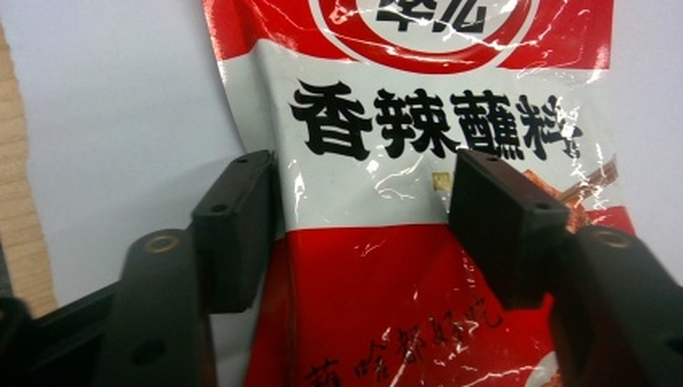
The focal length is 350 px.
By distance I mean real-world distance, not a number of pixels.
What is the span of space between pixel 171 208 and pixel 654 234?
180 mm

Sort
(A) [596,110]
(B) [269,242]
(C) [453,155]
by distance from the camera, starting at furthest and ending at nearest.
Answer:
1. (A) [596,110]
2. (C) [453,155]
3. (B) [269,242]

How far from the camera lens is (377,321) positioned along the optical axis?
0.091m

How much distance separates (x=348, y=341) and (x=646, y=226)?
13.4 centimetres

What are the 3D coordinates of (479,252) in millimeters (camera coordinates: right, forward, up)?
(33, 83, -14)

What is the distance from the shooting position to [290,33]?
0.370 ft

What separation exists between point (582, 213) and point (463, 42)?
75 millimetres

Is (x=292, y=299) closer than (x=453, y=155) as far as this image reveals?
Yes

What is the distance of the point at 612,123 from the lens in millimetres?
147

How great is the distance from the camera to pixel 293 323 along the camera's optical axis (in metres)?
0.089

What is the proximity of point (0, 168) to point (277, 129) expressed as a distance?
0.071 metres

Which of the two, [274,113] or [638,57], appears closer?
[274,113]

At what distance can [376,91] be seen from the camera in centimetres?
11.4

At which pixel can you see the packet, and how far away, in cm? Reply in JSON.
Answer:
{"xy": [419, 200], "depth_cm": 10.3}

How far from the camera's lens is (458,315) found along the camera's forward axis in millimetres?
95

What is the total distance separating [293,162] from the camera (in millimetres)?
91

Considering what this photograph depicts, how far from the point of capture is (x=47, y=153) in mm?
92

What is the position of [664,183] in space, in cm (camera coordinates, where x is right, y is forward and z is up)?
(13.7, 14.7, 0.5)
